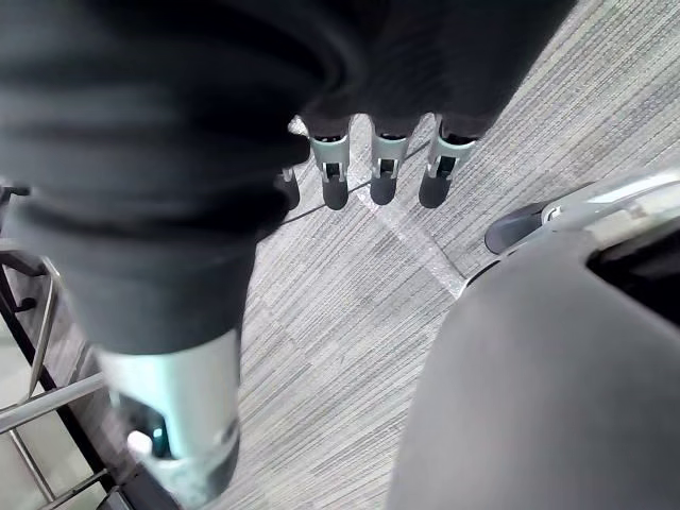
Do you think point [199, 448] or point [594, 261] is closer to the camera?
A: point [594, 261]
B: point [199, 448]
Answer: B
Point [491, 158] — depth?
A: 0.496 metres
B: 0.919 metres
Answer: A
How far is point [475, 55] from where the picture was taken?
A: 0.045 metres
B: 0.063 metres
Answer: B
depth check: point [233, 492] beyond point [334, 372]?
A: Yes
B: No
Answer: A
What's the range from the camera to point [333, 383]?
A: 0.370 metres
B: 0.095 metres
C: 0.187 metres
D: 0.730 metres
Answer: D
How far off is point [475, 55] from point [233, 492]?
A: 2.467 metres
B: 4.868 metres
C: 9.608 metres
D: 1.250 metres
Answer: D
